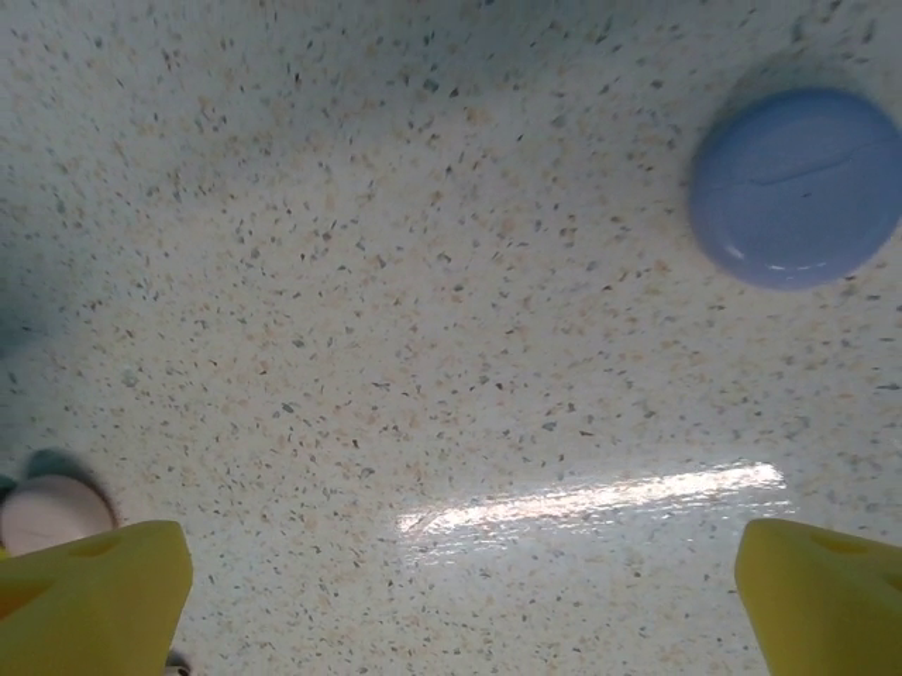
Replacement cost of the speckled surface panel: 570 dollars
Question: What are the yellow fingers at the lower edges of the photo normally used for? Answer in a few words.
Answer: Grasping and holding things

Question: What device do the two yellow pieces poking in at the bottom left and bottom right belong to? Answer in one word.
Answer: Gripper

Question: By how much, and which way, is the spot seen at (50, 510) off to the side of the gripper in cm? No need to be exact. Say it as you would aloud.
Answer: Left by eighteen centimetres.

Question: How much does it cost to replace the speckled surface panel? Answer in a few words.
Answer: 570 dollars

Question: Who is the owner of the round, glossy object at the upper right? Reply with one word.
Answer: Unknown

Question: Estimate the sideways and vertical offset of the round purple case seen at (797, 188) from the gripper's line of sight. Answer in cm. No need to be exact. Say it as you would aloud.
Answer: Right by eight centimetres / up by five centimetres.

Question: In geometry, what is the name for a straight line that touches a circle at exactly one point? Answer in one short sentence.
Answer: It is called a tangent.

